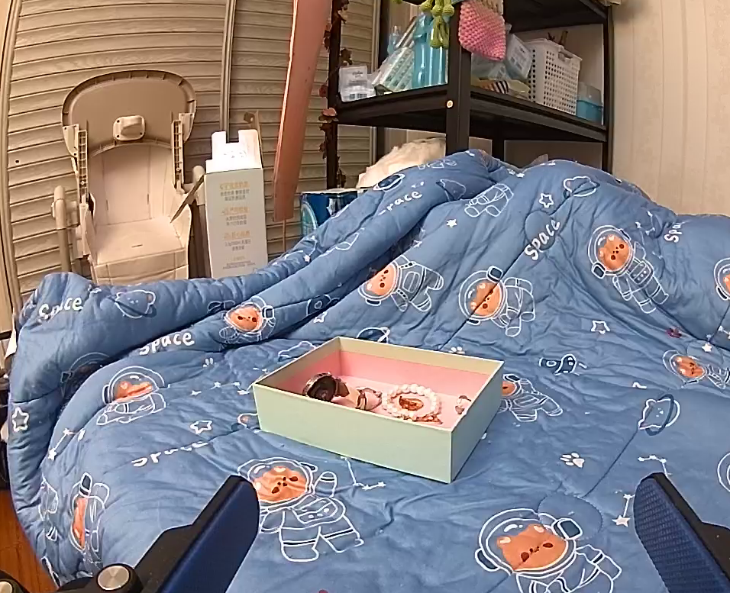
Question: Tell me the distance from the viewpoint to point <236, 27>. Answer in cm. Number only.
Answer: 160.1

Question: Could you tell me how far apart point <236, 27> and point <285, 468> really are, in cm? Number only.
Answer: 179.0

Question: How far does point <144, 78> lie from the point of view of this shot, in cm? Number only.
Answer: 136.0

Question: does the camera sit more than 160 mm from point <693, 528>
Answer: No

